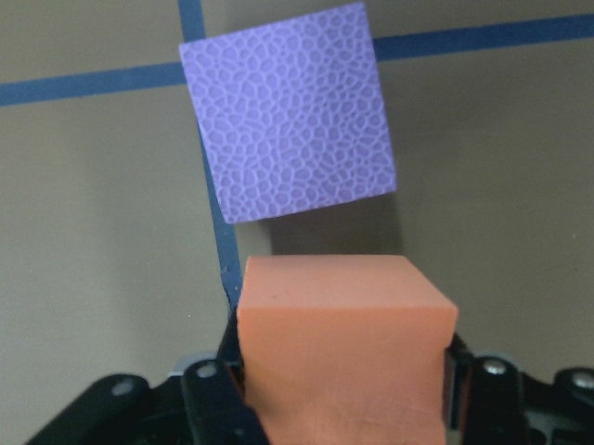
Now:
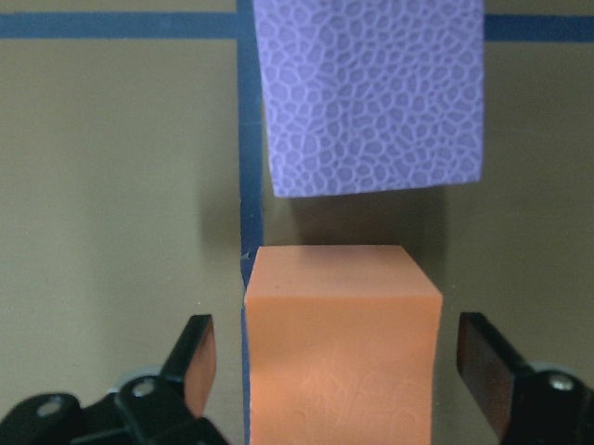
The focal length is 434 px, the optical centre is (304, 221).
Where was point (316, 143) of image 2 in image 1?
[253, 176]
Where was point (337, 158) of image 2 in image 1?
[273, 186]
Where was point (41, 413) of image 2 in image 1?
on the gripper
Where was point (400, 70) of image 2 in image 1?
[313, 109]
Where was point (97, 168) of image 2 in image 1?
[86, 208]
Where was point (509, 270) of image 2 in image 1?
[460, 254]
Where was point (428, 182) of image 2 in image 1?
[353, 196]
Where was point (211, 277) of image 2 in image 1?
[197, 292]
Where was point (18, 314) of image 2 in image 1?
[35, 343]
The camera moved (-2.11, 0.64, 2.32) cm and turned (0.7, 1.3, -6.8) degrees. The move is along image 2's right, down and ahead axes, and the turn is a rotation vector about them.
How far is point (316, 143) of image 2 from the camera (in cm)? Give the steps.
In image 1: (253, 176)
Lens distortion: small
With the camera's turn undone = (253, 176) rotated by (-0.7, -1.3, 6.8) degrees = (248, 175)
Shift in x = 248 - 316 = -68 px
Pixels from centre = 248 - 304 = -56 px
Depth = (focal length × move right - pixels from centre × move ahead) / shift = (434 × (-2.11) - (-56) × 2.32) / (-68) = (-915.74 - (-129.92)) / (-68) = -785.82 / (-68) = 11.6 cm
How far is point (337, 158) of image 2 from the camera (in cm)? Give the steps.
In image 1: (273, 186)
Lens distortion: small
With the camera's turn undone = (273, 186) rotated by (-0.7, -1.3, 6.8) degrees = (267, 187)
Shift in x = 267 - 337 = -70 px
Pixels from centre = 267 - 304 = -37 px
Depth = (focal length × move right - pixels from centre × move ahead) / shift = (434 × (-2.11) - (-37) × 2.32) / (-70) = (-915.74 - (-85.84)) / (-70) = -829.9 / (-70) = 11.9 cm
